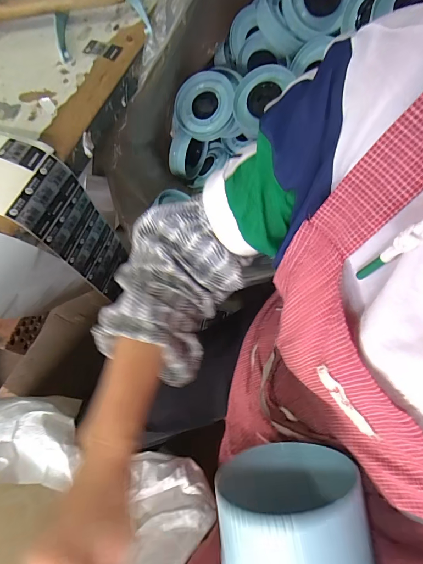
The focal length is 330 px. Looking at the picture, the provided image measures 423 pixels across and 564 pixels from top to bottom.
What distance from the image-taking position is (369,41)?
0.593 feet

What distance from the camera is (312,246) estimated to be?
0.241m

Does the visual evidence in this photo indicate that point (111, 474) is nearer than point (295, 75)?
Yes

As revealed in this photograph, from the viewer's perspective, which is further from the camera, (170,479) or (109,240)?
(109,240)

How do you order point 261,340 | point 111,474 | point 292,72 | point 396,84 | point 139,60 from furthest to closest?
point 292,72 → point 139,60 → point 261,340 → point 111,474 → point 396,84

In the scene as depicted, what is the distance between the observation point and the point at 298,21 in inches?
25.37

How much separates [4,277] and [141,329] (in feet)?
0.751

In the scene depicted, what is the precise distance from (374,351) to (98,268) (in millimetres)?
473

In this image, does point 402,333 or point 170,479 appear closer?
point 402,333

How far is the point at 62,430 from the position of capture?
451 mm

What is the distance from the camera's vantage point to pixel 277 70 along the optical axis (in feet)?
2.095

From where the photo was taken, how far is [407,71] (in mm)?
171

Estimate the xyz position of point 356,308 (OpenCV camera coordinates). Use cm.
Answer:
(10.2, 1.8, 23.0)

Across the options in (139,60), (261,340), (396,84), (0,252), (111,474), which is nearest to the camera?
(396,84)

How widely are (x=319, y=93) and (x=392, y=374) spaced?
0.181 meters

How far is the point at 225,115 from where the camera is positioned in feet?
2.334

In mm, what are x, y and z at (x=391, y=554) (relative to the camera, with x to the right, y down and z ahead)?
(199, 300, 366)

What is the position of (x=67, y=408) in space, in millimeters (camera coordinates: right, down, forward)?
(-243, 213, 574)

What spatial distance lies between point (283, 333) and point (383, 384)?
118 mm

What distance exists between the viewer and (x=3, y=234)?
1.313ft

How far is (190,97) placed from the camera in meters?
0.727

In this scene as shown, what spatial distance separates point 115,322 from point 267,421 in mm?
254

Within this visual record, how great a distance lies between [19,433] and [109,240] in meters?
0.309
